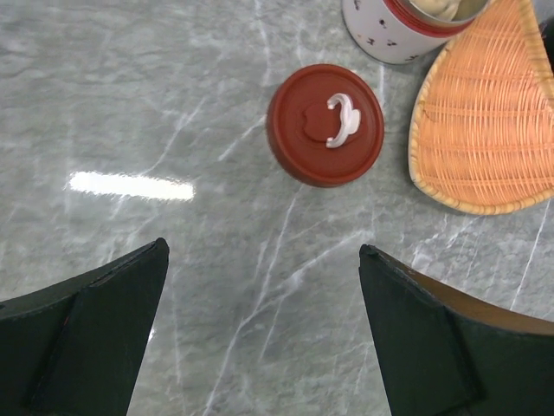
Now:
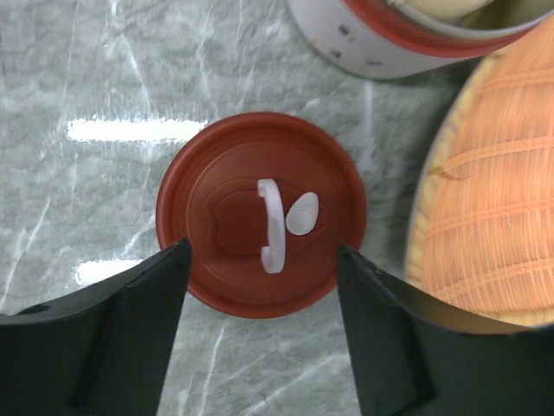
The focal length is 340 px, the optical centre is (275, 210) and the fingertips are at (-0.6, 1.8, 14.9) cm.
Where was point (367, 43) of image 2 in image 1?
[393, 28]
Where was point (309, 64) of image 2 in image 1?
[352, 52]
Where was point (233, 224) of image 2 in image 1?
[313, 120]
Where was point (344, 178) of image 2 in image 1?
[372, 109]
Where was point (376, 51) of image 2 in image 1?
[396, 35]
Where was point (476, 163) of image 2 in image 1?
[439, 115]
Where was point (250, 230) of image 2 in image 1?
[321, 126]
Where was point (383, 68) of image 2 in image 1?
[395, 48]
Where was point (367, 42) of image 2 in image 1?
[394, 27]
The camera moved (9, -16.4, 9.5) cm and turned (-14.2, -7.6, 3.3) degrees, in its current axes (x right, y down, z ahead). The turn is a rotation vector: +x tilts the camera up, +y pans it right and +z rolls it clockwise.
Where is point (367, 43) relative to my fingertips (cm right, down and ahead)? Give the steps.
In image 1: (393, 28)
Lens distortion: small
Without the rotation = (393, 28) rotated by (14.2, 7.6, -3.3) degrees = (461, -128)
Parallax in y = -128 - 43 = -171 px
Pixels from centre = -128 - 210 = -338 px
Depth = (focal length × move down - pixels from centre × move ahead) / parallax = (340 × (-16.4) - (-338) × 9.5) / (-171) = (-5576 - (-3211)) / (-171) = -2365 / (-171) = 13.8 cm
Right of the camera = (x - centre x) × depth / focal length = (367 - 275) × 13.8 / 340 = 3.7 cm
Down from the camera = (y - centre y) × depth / focal length = (43 - 210) × 13.8 / 340 = -6.8 cm
Offset = (right, down, depth) - fingertips = (3.7, -6.8, 13.8) - (-0.6, 1.8, 14.9) = (4.3, -8.6, -1.1) cm
Between the fingers? no
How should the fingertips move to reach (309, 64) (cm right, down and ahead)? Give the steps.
In image 1: (352, 52)
Lens distortion: small
Without the rotation = (352, 52) rotated by (14.2, 7.6, -3.3) degrees = (406, -84)
Parallax in y = -84 - 64 = -148 px
Pixels from centre = -84 - 210 = -294 px
Depth = (focal length × move down - pixels from centre × move ahead) / parallax = (340 × (-16.4) - (-294) × 9.5) / (-148) = (-5576 - (-2793)) / (-148) = -2783 / (-148) = 18.8 cm
Right of the camera = (x - centre x) × depth / focal length = (309 - 275) × 18.8 / 340 = 1.9 cm
Down from the camera = (y - centre y) × depth / focal length = (64 - 210) × 18.8 / 340 = -8.1 cm
Offset = (right, down, depth) - fingertips = (1.9, -8.1, 18.8) - (-0.6, 1.8, 14.9) = (2.5, -9.9, 3.9) cm
Between the fingers? no
